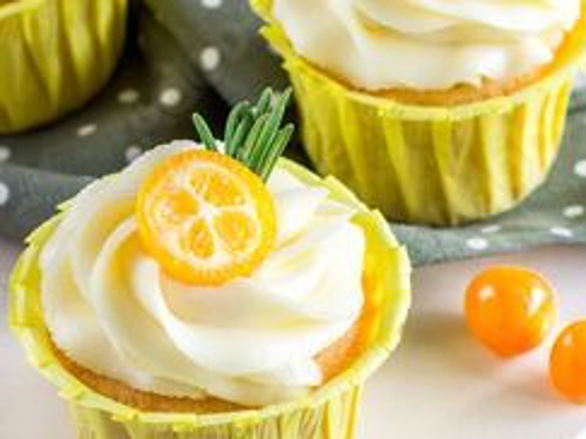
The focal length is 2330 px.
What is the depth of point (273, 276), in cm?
42.0
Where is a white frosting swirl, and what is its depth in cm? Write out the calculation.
Pixel: (201, 317)
Edge pixels: (42, 290), (362, 300)
Span in pixels = sqrt((362 - 42)^2 + (300 - 290)^2) = 320 px
Real span ≈ 5.7 cm
Depth = focal length * real span / span in pixels = 2330 * 5.7 / 320 = 41.5 cm
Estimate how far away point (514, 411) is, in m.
0.449
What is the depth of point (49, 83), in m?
0.498
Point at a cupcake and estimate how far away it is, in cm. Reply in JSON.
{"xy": [435, 25], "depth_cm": 46.1}
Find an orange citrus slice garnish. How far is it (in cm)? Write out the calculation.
Pixel: (206, 218)
Edge pixels: (145, 182), (266, 254)
Span in pixels = sqrt((266 - 145)^2 + (254 - 182)^2) = 141 px
Real span ≈ 2.5 cm
Depth = focal length * real span / span in pixels = 2330 * 2.5 / 141 = 41.3 cm
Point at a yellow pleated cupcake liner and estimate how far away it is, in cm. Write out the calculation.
Pixel: (442, 136)
Edge pixels: (302, 141), (563, 112)
Span in pixels = sqrt((563 - 302)^2 + (141 - 112)^2) = 263 px
Real span ≈ 5.4 cm
Depth = focal length * real span / span in pixels = 2330 * 5.4 / 263 = 47.8 cm
